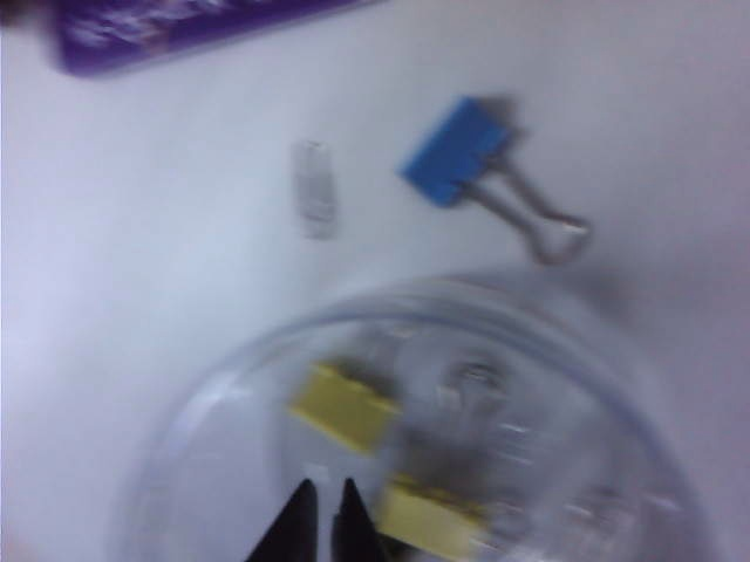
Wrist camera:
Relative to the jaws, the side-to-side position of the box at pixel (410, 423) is 0.6 inches right.
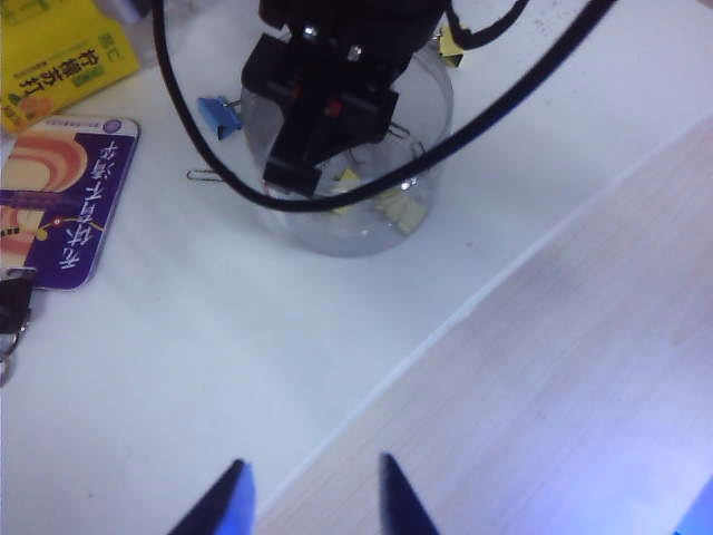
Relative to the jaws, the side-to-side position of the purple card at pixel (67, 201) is 6.2 inches left.
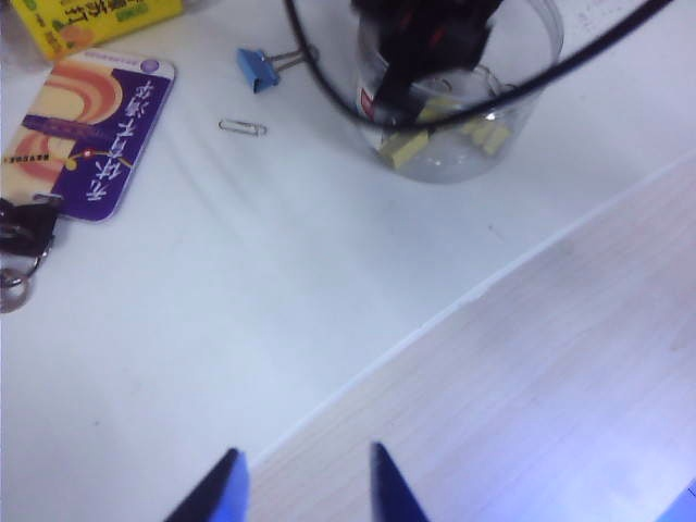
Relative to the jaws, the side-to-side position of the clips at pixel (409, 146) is 1.4 inches right.
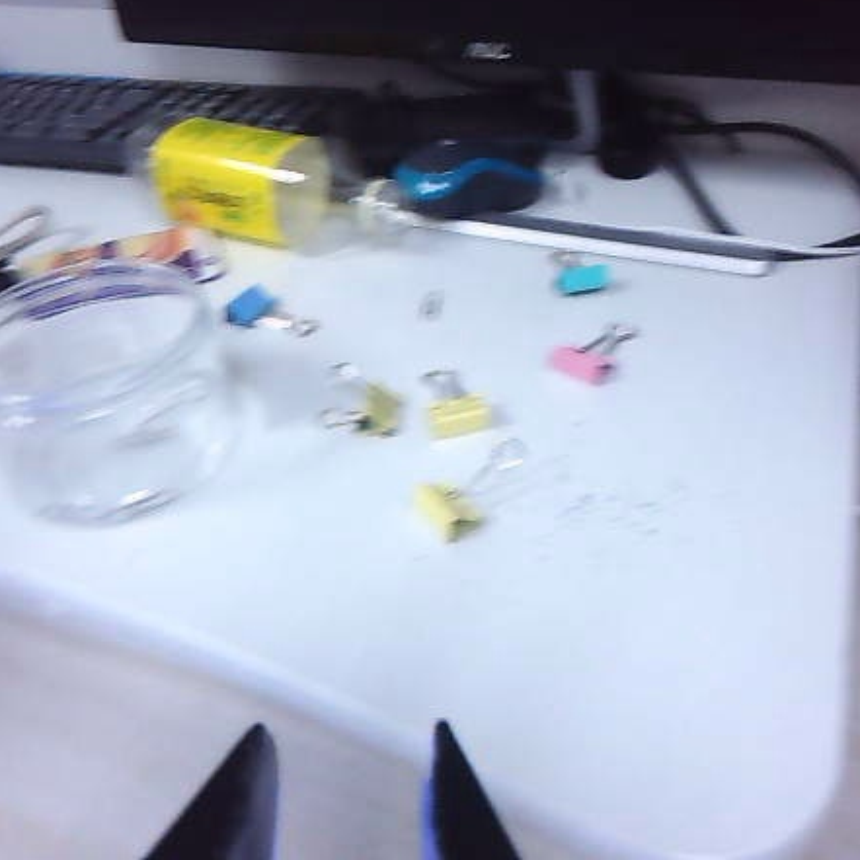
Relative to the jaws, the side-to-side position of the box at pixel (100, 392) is 5.2 inches left.
